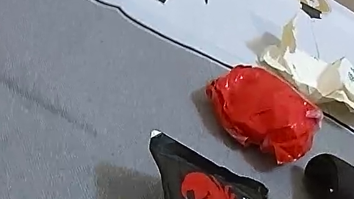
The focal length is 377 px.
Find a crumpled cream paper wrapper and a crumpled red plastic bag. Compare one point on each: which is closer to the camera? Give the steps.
Crumpled cream paper wrapper: at (318, 75), depth ≈ 33.1 cm
Crumpled red plastic bag: at (263, 115), depth ≈ 21.3 cm
Depths: 21.3 < 33.1
Closer: crumpled red plastic bag
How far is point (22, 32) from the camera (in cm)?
22.0
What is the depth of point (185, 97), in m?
0.24
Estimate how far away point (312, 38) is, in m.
0.40
